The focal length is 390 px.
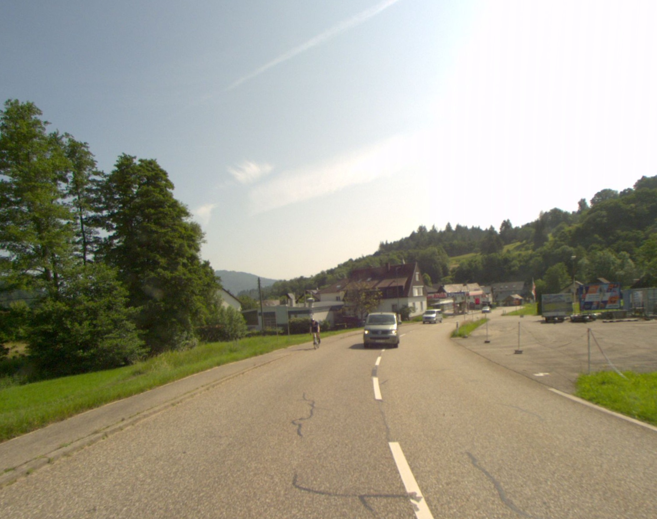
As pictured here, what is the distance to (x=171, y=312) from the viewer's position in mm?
41220

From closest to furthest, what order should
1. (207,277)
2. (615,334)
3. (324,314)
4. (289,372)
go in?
(289,372)
(615,334)
(207,277)
(324,314)

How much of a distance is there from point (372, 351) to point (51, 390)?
17953 mm

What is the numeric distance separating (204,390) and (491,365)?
9.81 m

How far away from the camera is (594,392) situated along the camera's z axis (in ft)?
25.7

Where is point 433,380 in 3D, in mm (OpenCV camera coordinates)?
(2965, 3374, 10476)

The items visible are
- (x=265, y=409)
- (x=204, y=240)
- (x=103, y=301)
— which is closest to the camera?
(x=265, y=409)

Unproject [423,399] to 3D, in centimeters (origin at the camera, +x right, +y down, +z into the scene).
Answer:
(207, 302, 802)

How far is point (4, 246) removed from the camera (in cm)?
3281

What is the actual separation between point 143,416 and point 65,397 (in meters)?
14.0

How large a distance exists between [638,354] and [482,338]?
39.4 ft

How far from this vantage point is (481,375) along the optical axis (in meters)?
11.2

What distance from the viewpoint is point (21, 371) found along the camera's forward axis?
115ft

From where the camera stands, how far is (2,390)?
26679mm

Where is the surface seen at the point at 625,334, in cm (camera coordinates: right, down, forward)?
(1789, 446, 2220)

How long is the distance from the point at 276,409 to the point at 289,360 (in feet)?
29.6

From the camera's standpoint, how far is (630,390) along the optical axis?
7781 millimetres

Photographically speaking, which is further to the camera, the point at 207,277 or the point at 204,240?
the point at 204,240

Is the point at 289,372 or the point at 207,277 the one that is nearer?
the point at 289,372

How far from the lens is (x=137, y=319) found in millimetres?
39685

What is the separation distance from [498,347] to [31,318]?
3695 cm

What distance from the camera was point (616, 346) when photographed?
17.5 meters
